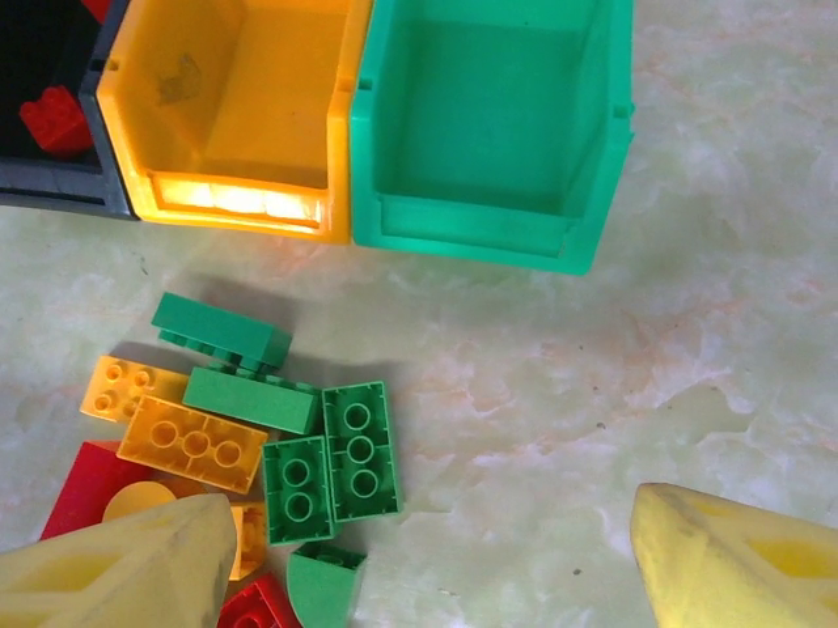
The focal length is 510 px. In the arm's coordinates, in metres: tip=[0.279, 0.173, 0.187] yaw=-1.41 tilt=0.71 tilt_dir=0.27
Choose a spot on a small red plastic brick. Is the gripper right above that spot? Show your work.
Small red plastic brick: pixel (259, 605)
Where the gripper would land: (462, 478)
Gap right in the image ≈ -0.096 m
Gap up in the image ≈ -0.054 m
Image right, in the arm's axes = (cos(yaw), sin(yaw)) = (cos(-1.41), sin(-1.41)) = (0.160, -0.987)
Image up, in the arm's axes = (-sin(yaw), cos(yaw)) = (0.987, 0.160)
Move = gap right × image right + gap up × image up = -0.096 × (0.160, -0.987) + (-0.054) × (0.987, 0.160) = (-0.069, 0.086) m
Goal = tip + move = (0.279, 0.173) + (-0.069, 0.086) = (0.210, 0.259) m
Length of the move = √((-0.069)² + 0.086²) = 0.110 m
Lined up (within 0.02 m)? 0.110 ≥ 0.02, so no
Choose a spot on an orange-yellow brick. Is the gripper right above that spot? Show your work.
Orange-yellow brick: pixel (176, 438)
Where the gripper would land: (462, 478)
Gap right in the image ≈ -0.139 m
Gap up in the image ≈ 0.022 m
Image right, in the arm's axes = (cos(yaw), sin(yaw)) = (cos(-1.41), sin(-1.41)) = (0.160, -0.987)
Image up, in the arm's axes = (-sin(yaw), cos(yaw)) = (0.987, 0.160)
Move = gap right × image right + gap up × image up = -0.139 × (0.160, -0.987) + 0.022 × (0.987, 0.160) = (-0.001, 0.141) m
Goal = tip + move = (0.279, 0.173) + (-0.001, 0.141) = (0.278, 0.314) m
Length of the move = √((-0.001)² + 0.141²) = 0.141 m
Lined up (within 0.02 m)? 0.141 ≥ 0.02, so no
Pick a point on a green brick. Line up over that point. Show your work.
Green brick: pixel (249, 343)
Where the gripper would land: (462, 478)
Gap right in the image ≈ -0.103 m
Gap up in the image ≈ 0.067 m
Image right, in the arm's axes = (cos(yaw), sin(yaw)) = (cos(-1.41), sin(-1.41)) = (0.160, -0.987)
Image up, in the arm's axes = (-sin(yaw), cos(yaw)) = (0.987, 0.160)
Move = gap right × image right + gap up × image up = -0.103 × (0.160, -0.987) + 0.067 × (0.987, 0.160) = (0.050, 0.112) m
Goal = tip + move = (0.279, 0.173) + (0.050, 0.112) = (0.329, 0.285) m
Length of the move = √(0.050² + 0.112²) = 0.123 m
Already lined up (within 0.02 m)? 0.123 ≥ 0.02, so no
